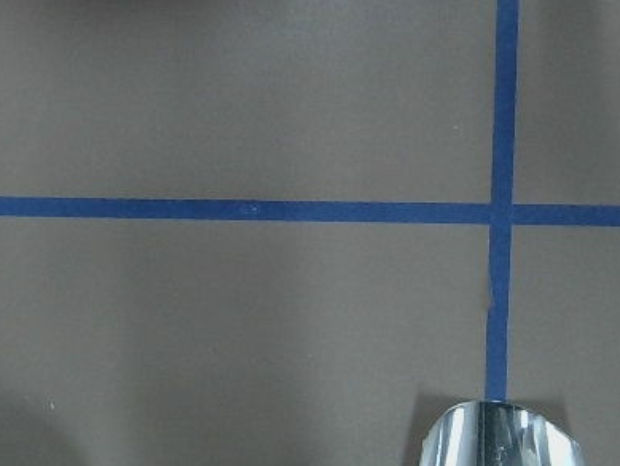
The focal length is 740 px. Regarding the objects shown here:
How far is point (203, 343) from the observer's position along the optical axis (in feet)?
1.20

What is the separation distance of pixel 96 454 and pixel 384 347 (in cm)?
15.6

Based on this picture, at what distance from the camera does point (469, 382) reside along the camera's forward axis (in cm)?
36.0

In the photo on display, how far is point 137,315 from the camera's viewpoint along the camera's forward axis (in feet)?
1.21

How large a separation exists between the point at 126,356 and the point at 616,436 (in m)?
0.24

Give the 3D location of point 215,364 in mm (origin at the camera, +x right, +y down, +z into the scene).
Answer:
(-47, 66, 366)

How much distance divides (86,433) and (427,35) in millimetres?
261

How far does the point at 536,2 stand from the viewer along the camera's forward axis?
1.178ft

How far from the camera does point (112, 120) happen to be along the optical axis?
1.210 feet

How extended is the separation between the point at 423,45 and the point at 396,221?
0.281 ft

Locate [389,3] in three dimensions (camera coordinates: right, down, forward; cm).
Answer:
(3.8, -11.1, 36.2)

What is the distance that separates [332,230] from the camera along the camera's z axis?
36.3cm

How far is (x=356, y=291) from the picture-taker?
0.36 meters

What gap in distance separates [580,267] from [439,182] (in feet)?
0.26

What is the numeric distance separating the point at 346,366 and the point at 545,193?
4.98 inches

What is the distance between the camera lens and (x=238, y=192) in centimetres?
36.6

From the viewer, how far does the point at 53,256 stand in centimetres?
37.0

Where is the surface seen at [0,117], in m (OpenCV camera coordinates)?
(-0.158, -0.059, 0.372)
